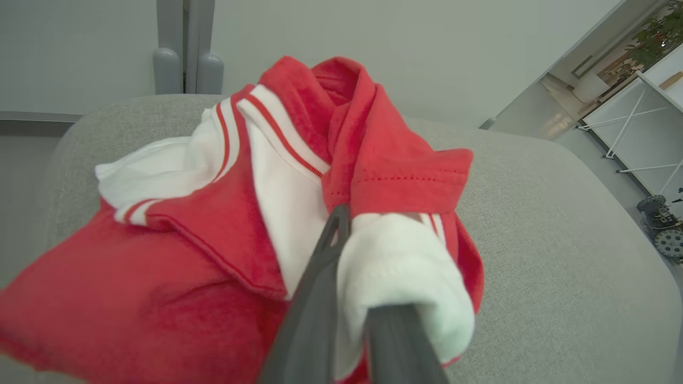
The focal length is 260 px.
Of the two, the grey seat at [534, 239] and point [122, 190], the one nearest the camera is point [122, 190].
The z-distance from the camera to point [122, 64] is 42.8cm.
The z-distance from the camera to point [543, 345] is 24.0cm.
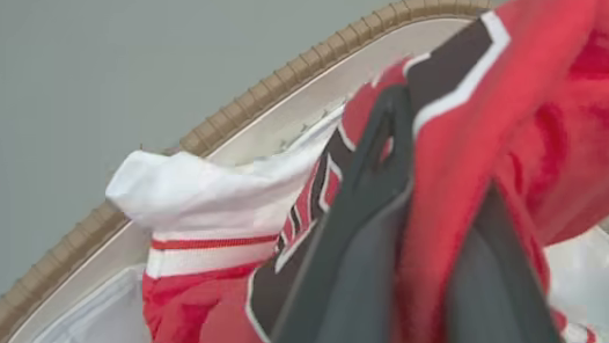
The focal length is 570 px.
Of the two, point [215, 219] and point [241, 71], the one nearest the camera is point [215, 219].
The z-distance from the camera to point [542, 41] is 8.5cm.
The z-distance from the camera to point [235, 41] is 41.1cm.
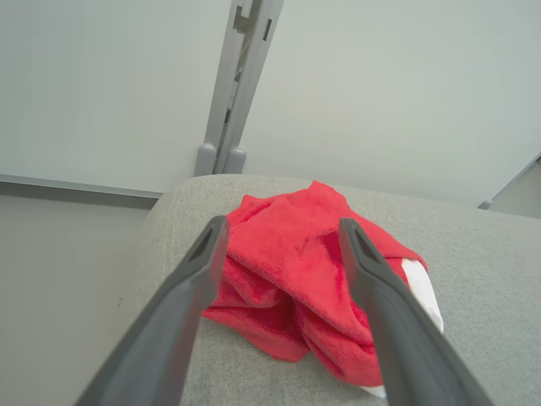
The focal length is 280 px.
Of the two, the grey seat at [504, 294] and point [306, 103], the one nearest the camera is the grey seat at [504, 294].
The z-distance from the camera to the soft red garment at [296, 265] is 16.3cm.
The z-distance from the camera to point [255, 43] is 51.5cm.
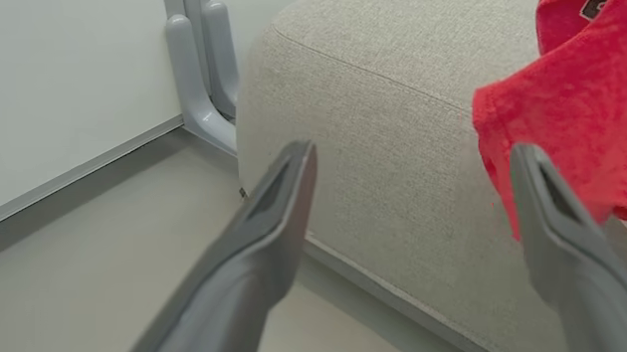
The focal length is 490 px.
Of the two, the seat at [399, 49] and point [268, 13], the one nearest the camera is the seat at [399, 49].
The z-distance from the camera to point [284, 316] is 61.8cm.
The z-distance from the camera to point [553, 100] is 23.5cm.
